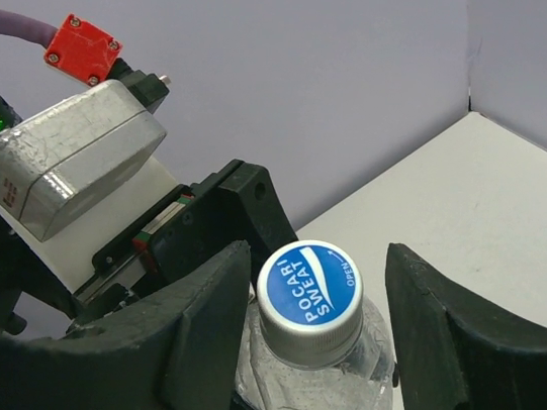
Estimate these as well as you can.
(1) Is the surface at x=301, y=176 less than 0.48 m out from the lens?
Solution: No.
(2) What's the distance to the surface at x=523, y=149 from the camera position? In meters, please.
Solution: ~0.804 m.
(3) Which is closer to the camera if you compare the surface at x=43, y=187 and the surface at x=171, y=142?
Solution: The surface at x=43, y=187.
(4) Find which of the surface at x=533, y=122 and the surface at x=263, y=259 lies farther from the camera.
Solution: The surface at x=533, y=122.
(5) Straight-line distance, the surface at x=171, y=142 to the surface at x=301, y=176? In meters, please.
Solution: ~0.253 m.
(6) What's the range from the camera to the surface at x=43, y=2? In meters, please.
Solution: ~0.494 m.
